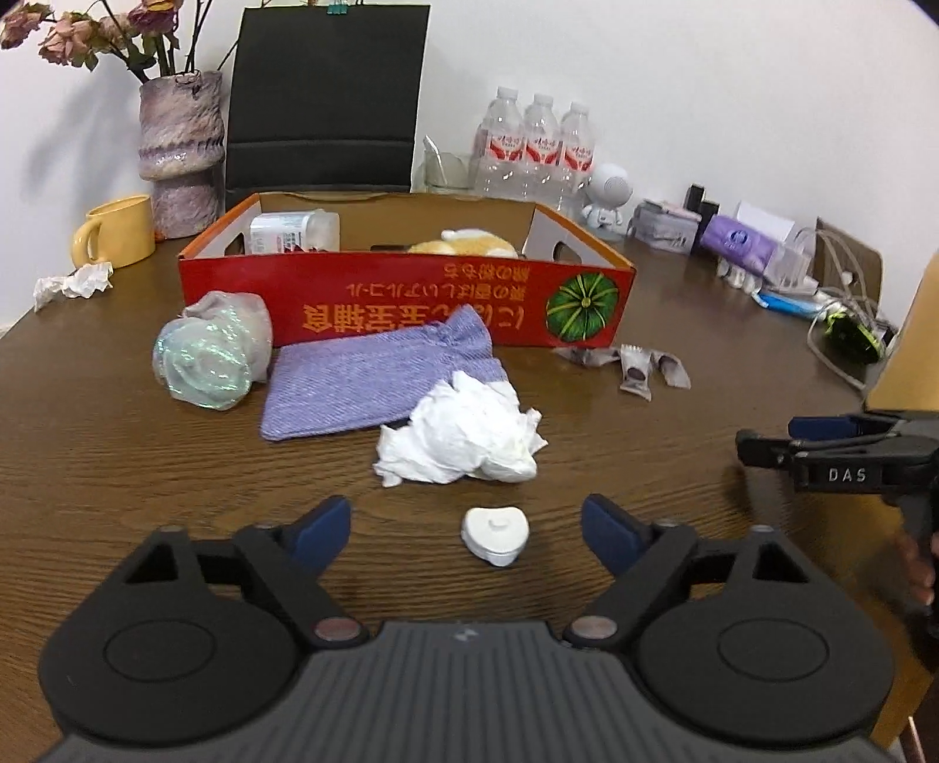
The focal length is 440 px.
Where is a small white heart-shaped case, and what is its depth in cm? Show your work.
Position in the image: (495, 534)
Edge pixels: (460, 537), (528, 537)
Apparent size = 528 - 460 = 68 px
True size ~ 2.9 cm
Distance = focal length * true size / apparent size = 440 * 2.9 / 68 = 18.8 cm
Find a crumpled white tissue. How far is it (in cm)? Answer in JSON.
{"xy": [463, 438], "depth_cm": 19.5}
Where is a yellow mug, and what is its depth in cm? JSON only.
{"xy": [118, 232], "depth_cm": 38.0}
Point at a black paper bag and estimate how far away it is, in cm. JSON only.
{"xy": [323, 99], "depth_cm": 44.8}
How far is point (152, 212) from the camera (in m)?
0.430
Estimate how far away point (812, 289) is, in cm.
70.9
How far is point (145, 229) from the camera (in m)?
0.417
